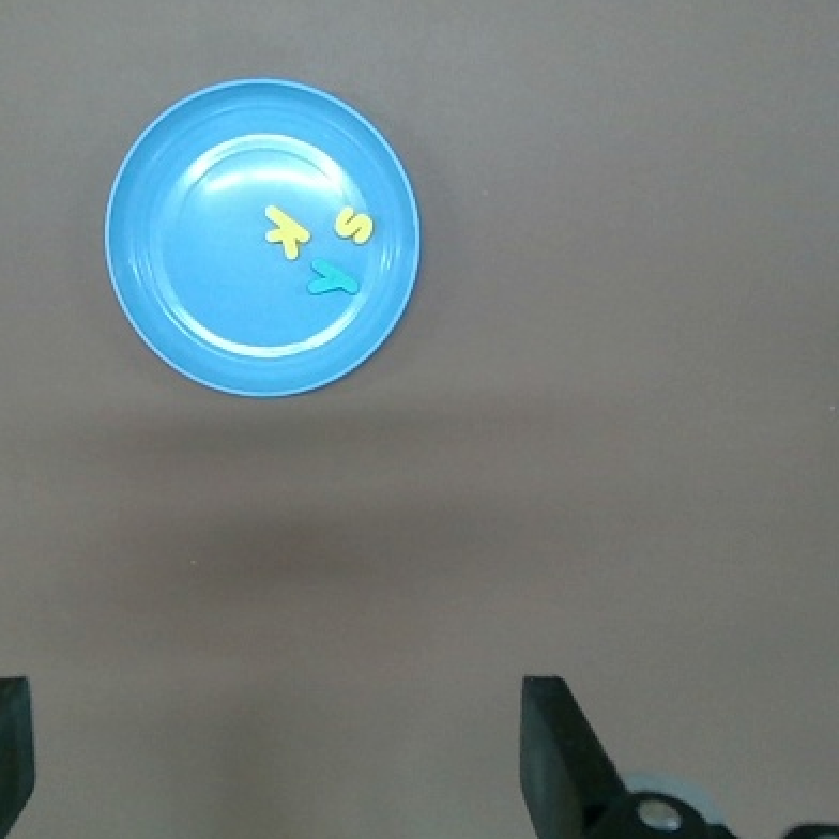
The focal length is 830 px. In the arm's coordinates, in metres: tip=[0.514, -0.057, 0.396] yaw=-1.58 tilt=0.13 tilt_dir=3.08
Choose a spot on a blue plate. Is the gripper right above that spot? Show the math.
Blue plate: at (262, 212)
Spot straight below the gripper: (319, 348)
Error right in the image: about -0.035 m
Error up in the image: about 0.089 m
Image right, in the arm's axes = (cos(yaw), sin(yaw)) = (cos(-1.58), sin(-1.58)) = (-0.009, -1.000)
Image up, in the arm's axes = (-sin(yaw), cos(yaw)) = (1.000, -0.009)
Move = error right * image right + error up * image up = -0.035 * (-0.009, -1.000) + 0.089 * (1.000, -0.009) = (0.089, 0.034) m
New position = tip + move = (0.514, -0.057) + (0.089, 0.034) = (0.603, -0.023) m
Distance to move = sqrt(0.089^2 + 0.034^2) = 0.095 m
Lined up (within 0.02 m)? 0.095 >= 0.02, so no
